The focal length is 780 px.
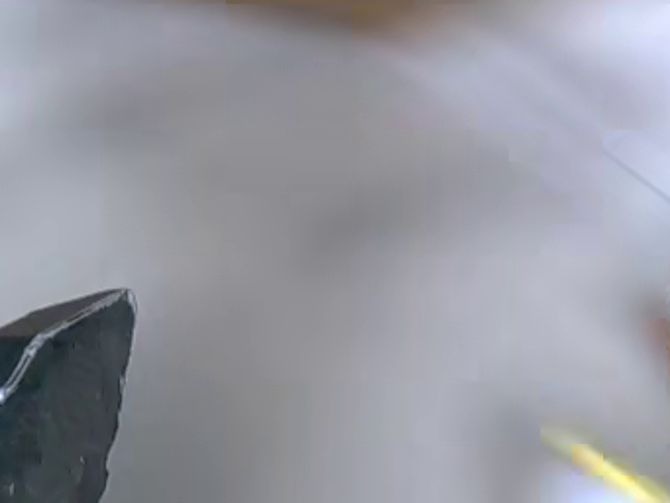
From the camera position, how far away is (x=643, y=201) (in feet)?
0.942

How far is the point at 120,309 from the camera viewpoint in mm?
99

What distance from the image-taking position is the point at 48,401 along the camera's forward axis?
0.075m

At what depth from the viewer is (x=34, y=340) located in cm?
7.5

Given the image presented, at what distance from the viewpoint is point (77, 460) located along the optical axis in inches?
3.24
